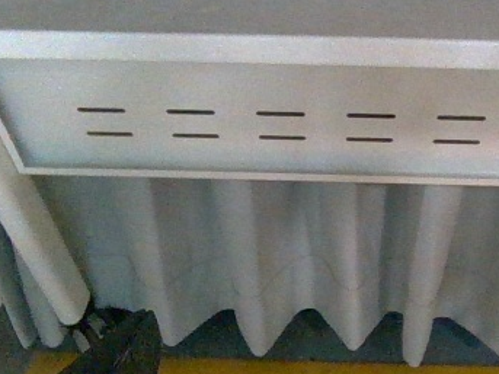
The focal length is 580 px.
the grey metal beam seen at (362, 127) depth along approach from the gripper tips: 41.9 cm
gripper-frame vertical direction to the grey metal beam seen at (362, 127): down
